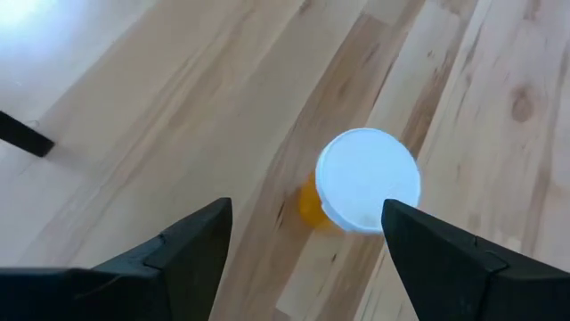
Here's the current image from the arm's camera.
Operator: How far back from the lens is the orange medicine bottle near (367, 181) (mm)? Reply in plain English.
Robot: Its depth is about 115 mm.
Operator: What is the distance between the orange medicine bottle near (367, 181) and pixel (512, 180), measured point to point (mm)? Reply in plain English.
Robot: Looks like 164 mm.
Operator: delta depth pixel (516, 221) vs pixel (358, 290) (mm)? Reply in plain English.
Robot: Just about 28 mm.
